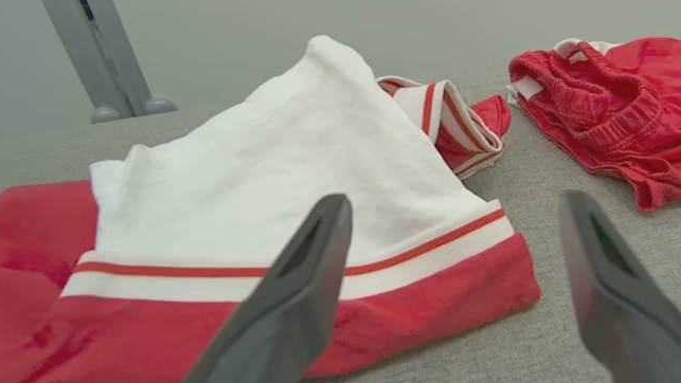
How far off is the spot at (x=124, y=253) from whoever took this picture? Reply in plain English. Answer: In camera coordinates, the spot at (x=124, y=253) has a depth of 19.4cm.
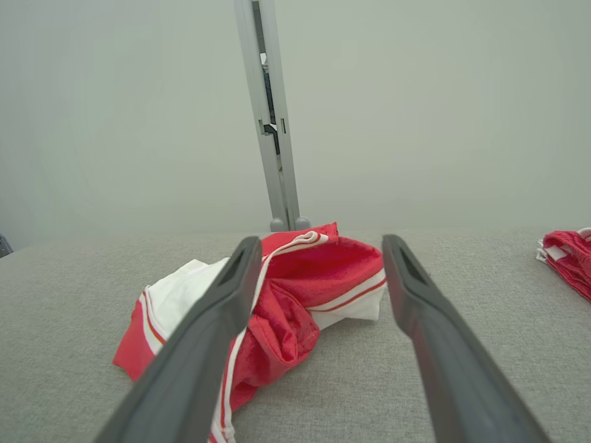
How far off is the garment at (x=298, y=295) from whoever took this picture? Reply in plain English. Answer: In camera coordinates, the garment at (x=298, y=295) has a depth of 22.3cm.
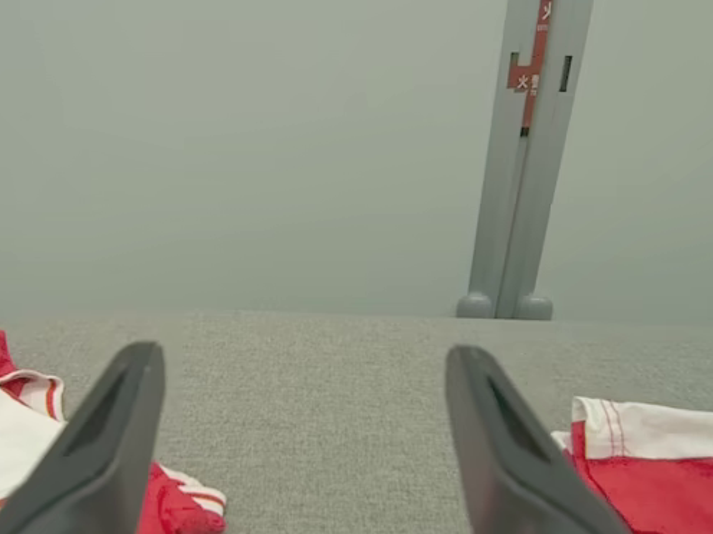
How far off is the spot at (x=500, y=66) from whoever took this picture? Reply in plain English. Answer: In camera coordinates, the spot at (x=500, y=66) has a depth of 73.2cm.
